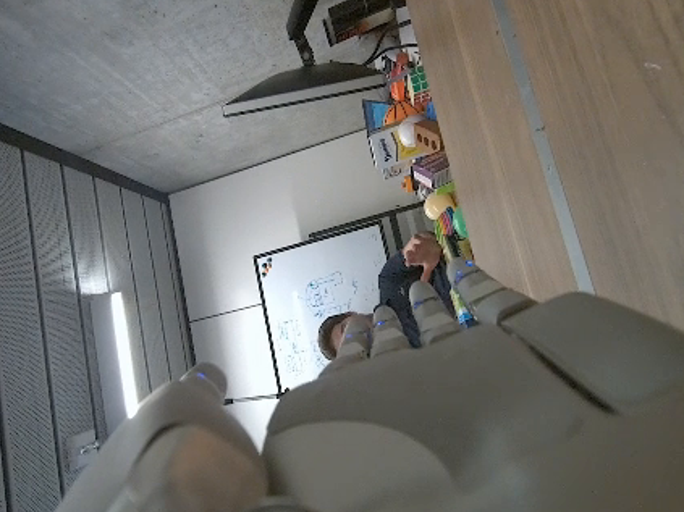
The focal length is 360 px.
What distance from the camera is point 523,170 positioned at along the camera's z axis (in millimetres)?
303

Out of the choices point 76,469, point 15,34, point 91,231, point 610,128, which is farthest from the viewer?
point 91,231

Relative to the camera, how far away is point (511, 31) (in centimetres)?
27.0

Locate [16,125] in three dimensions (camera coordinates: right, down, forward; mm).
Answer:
(-1409, -521, 1432)

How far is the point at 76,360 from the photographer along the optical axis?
59.70 inches

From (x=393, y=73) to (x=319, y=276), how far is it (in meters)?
1.16

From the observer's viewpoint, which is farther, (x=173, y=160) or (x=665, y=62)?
(x=173, y=160)

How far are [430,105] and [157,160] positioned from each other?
5.843 feet

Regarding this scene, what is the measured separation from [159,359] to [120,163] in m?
1.08

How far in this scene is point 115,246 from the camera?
1.92 metres

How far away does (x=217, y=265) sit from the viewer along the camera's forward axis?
245.4cm

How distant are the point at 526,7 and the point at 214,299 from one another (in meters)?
2.46

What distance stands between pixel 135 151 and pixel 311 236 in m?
1.07

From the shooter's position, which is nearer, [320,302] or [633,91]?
[633,91]

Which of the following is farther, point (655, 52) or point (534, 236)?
point (534, 236)

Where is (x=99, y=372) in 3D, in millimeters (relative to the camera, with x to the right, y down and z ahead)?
(-1172, 517, 1616)

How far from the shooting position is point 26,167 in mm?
1479

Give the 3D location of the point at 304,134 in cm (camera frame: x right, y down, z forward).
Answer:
(-24.4, -70.3, 226.4)

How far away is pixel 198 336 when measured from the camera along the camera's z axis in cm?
242.2

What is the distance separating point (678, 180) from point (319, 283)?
195.0cm

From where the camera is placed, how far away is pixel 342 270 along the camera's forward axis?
2071 millimetres

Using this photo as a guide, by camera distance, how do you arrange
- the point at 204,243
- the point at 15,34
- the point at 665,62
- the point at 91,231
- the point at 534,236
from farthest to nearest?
the point at 204,243
the point at 91,231
the point at 15,34
the point at 534,236
the point at 665,62

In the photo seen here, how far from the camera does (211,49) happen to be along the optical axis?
1.36 m
